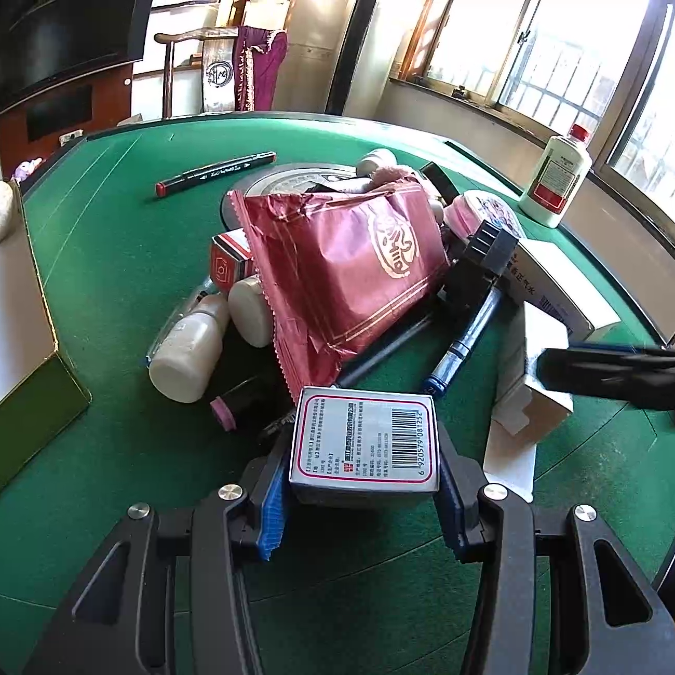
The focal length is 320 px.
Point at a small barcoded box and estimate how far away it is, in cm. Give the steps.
Location: (362, 448)
Endpoints: (292, 444), (438, 455)
Size in pixels = √((438 − 292)² + (455 − 444)²) = 146 px
Real size ≈ 4.5 cm
Depth = focal length × real size / size in pixels = 320 × 4.5 / 146 = 9.9 cm
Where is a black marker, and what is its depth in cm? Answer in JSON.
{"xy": [189, 179], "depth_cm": 23.2}
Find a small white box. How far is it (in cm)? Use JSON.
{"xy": [541, 275], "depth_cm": 20.8}
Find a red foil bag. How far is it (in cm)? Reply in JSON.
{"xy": [342, 263], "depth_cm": 12.0}
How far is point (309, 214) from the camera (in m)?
0.109
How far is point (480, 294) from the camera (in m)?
0.181
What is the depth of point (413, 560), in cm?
10.8
